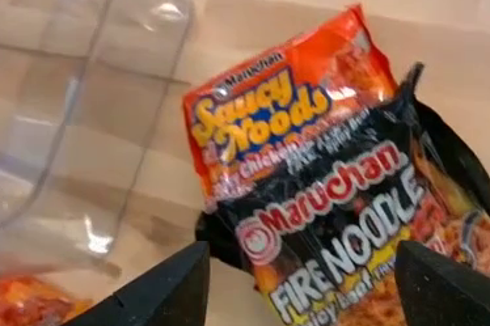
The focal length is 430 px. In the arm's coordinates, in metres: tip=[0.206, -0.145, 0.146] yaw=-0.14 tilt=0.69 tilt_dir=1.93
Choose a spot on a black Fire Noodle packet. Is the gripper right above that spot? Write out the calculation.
Black Fire Noodle packet: at (381, 246)
Going straight down, the gripper lands at: (375, 280)
Error right in the picture ≈ 0.004 m
Error up in the picture ≈ 0.016 m
Picture right, in the arm's axes = (cos(yaw), sin(yaw)) = (cos(-0.14), sin(-0.14)) = (0.990, -0.140)
Picture up, in the arm's axes = (-sin(yaw), cos(yaw)) = (0.140, 0.990)
Move = error right * picture right + error up * picture up = 0.004 * (0.990, -0.140) + 0.016 * (0.140, 0.990) = (0.006, 0.015) m
New position = tip + move = (0.206, -0.145) + (0.006, 0.015) = (0.212, -0.130) m
Length of the move = sqrt(0.006^2 + 0.015^2) = 0.016 m
Lined up (within 0.02 m)? 0.016 < 0.02, so yes
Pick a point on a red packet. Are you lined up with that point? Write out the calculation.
Red packet: at (275, 102)
Going straight down, the gripper lands at: (375, 280)
Error right in the picture ≈ -0.054 m
Error up in the picture ≈ 0.103 m
Picture right, in the arm's axes = (cos(yaw), sin(yaw)) = (cos(-0.14), sin(-0.14)) = (0.990, -0.140)
Picture up, in the arm's axes = (-sin(yaw), cos(yaw)) = (0.140, 0.990)
Move = error right * picture right + error up * picture up = -0.054 * (0.990, -0.140) + 0.103 * (0.140, 0.990) = (-0.039, 0.110) m
New position = tip + move = (0.206, -0.145) + (-0.039, 0.110) = (0.167, -0.035) m
Length of the move = sqrt((-0.039)^2 + 0.110^2) = 0.117 m
Lined up (within 0.02 m)? 0.117 >= 0.02, so no
